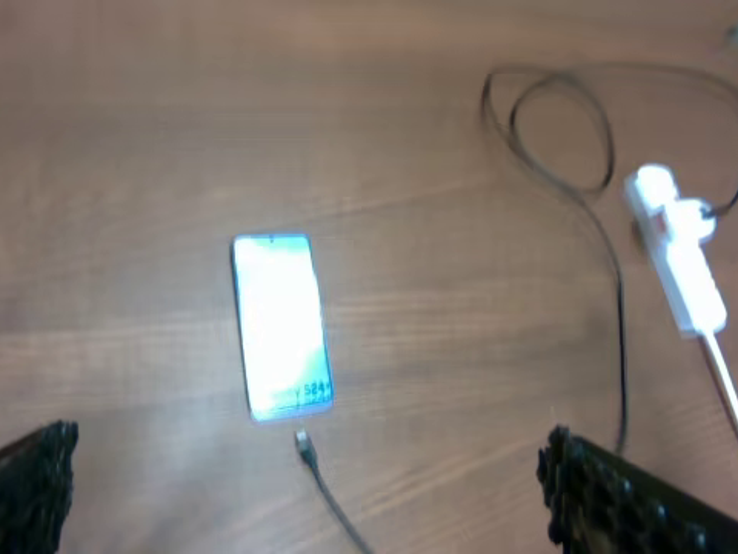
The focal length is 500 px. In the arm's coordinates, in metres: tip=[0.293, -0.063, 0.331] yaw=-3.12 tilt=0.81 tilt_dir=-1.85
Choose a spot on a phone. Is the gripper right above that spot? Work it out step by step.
Phone: pixel (279, 307)
Where the gripper would land: (182, 441)
Offset right in the image ≈ 0.076 m
Offset up in the image ≈ 0.118 m
Image right, in the arm's axes = (cos(yaw), sin(yaw)) = (cos(-3.12), sin(-3.12)) = (-1.000, -0.022)
Image up, in the arm's axes = (-sin(yaw), cos(yaw)) = (0.022, -1.000)
Move = offset right × image right + offset up × image up = 0.076 × (-1.000, -0.022) + 0.118 × (0.022, -1.000) = (-0.073, -0.120) m
Target = tip + move = (0.293, -0.063) + (-0.073, -0.120) = (0.220, -0.183) m
Distance to move = √((-0.073)² + (-0.120)²) = 0.140 m
Lined up (within 0.02 m)? 0.140 ≥ 0.02, so no
